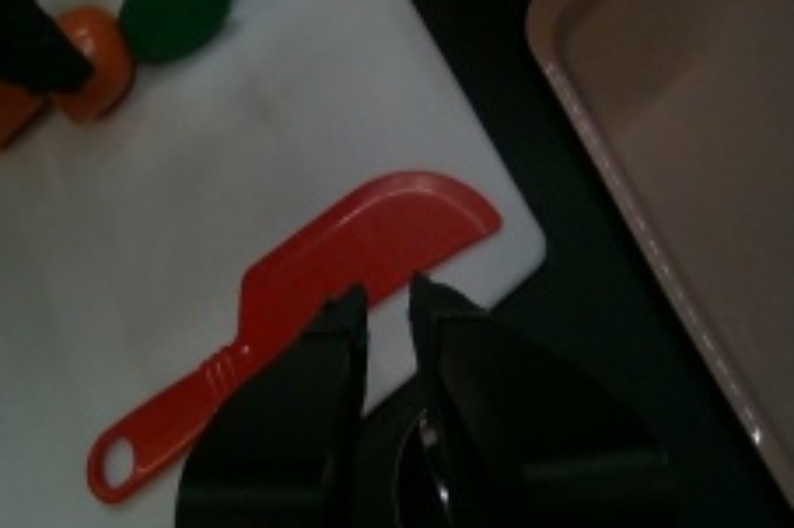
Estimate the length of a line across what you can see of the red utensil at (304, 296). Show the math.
Real size ≈ 18.2 cm
Edge pixels: (90, 453), (461, 183)
Size in pixels = sqrt((461 - 90)^2 + (453 - 183)^2) = 459 px
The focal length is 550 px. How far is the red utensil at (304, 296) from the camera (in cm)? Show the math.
Depth = focal length * real size / size in pixels = 550 * 18.2 / 459 = 21.8 cm
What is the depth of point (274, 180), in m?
0.25
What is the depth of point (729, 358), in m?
0.19
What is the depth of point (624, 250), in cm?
21.0
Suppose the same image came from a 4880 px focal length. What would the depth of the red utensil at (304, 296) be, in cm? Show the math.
Depth = focal length * real size / size in pixels = 4880 * 18.2 / 459 = 193.5 cm
